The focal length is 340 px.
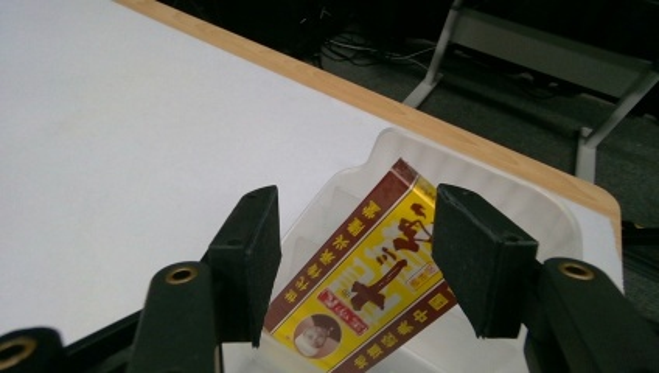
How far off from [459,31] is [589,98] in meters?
0.97

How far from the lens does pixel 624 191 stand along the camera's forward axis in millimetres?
1398

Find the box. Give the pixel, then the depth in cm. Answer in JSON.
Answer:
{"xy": [366, 264], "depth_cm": 15.4}

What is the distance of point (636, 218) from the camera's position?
1.30 metres

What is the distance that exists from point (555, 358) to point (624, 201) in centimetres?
173.8

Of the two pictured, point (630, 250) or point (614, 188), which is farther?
point (614, 188)

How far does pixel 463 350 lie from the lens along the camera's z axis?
225 mm

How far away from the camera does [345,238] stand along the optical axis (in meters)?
0.15

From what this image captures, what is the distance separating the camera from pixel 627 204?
53.11 inches

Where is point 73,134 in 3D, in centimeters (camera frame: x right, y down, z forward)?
(-23.6, -4.8, 31.0)

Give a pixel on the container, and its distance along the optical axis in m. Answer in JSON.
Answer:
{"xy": [499, 193], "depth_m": 0.214}

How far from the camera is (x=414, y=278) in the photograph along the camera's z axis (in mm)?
147

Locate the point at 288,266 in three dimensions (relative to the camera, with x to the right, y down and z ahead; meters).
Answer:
(-0.024, 0.048, 0.201)

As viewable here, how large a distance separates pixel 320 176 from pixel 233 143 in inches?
3.60

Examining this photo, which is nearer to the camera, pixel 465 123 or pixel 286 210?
pixel 286 210

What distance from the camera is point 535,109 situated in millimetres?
1734

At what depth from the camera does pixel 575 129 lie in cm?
166.3

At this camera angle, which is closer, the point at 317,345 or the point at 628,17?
the point at 317,345

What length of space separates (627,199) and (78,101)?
1.80m
